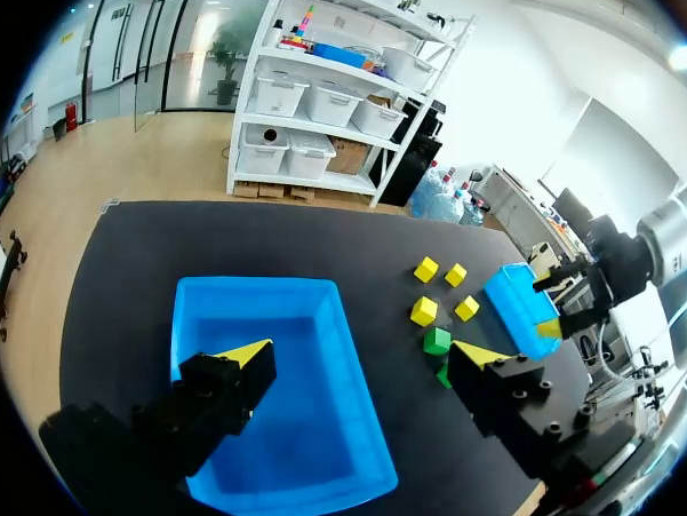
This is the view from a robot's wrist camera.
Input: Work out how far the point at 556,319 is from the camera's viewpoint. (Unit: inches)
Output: 7.6 inches
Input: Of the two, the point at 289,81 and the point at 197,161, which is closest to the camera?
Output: The point at 289,81
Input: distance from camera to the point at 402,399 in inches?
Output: 10.3 inches
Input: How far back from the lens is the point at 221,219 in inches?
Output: 14.0 inches
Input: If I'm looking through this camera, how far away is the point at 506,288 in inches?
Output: 16.6 inches
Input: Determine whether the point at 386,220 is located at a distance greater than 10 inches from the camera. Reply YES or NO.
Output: YES
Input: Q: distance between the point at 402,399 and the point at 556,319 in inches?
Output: 8.5 inches
